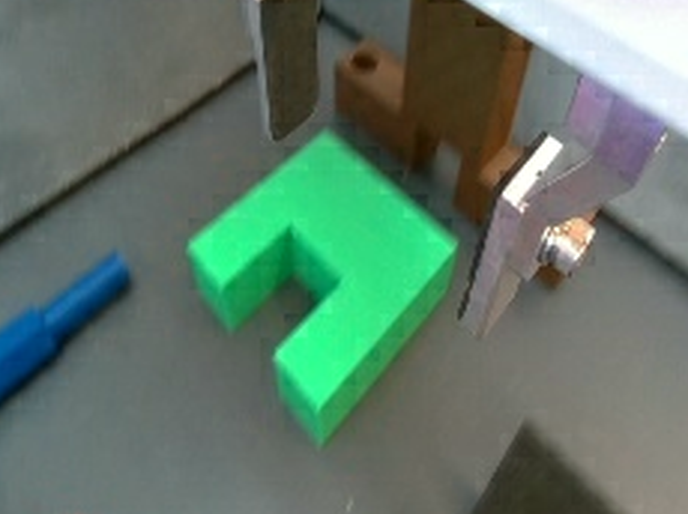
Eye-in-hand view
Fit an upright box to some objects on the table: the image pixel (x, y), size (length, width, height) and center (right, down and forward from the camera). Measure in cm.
- green U-shaped block: [375, 264]; [10.3, 10.2, 3.0]; [-1.1, 1.2, 25.3] cm

